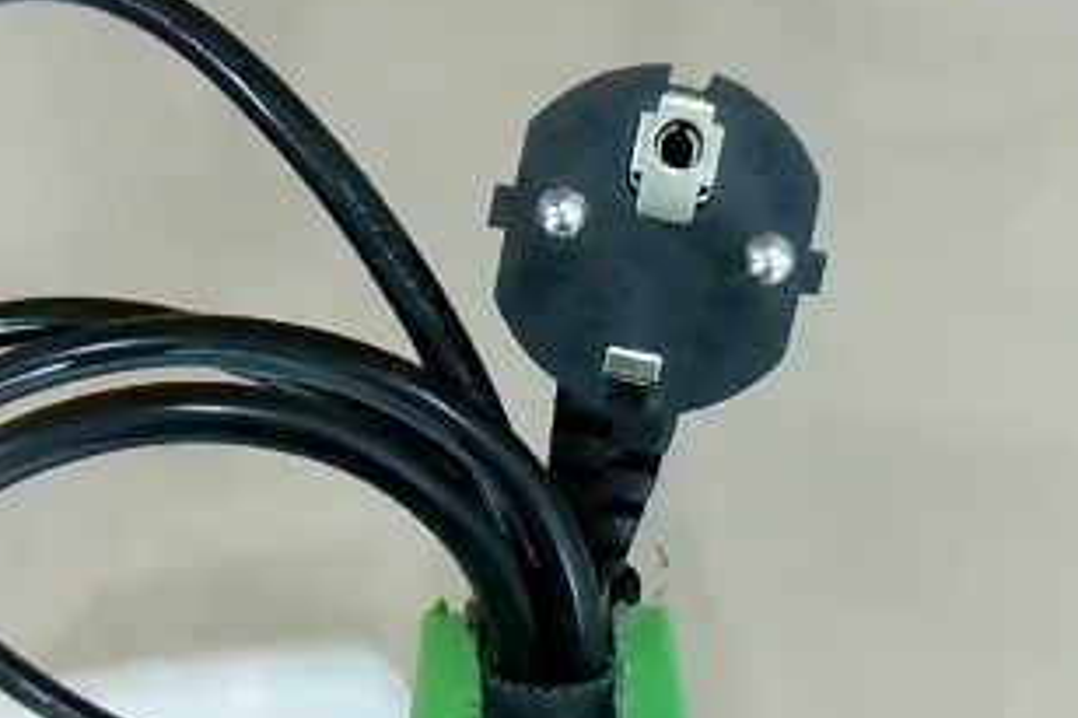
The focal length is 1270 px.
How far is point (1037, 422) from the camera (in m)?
0.37
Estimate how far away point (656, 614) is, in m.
0.14
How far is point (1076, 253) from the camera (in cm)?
35.0
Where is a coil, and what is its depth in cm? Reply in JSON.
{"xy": [190, 418], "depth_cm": 13.7}
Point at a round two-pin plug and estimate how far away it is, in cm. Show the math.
Pixel: (652, 225)
Edges: (579, 397), (734, 87)
Apparent size = sqrt((734 - 579)^2 + (397 - 87)^2) = 347 px
True size ≈ 3.7 cm
Depth = focal length * true size / apparent size = 1270 * 3.7 / 347 = 13.5 cm
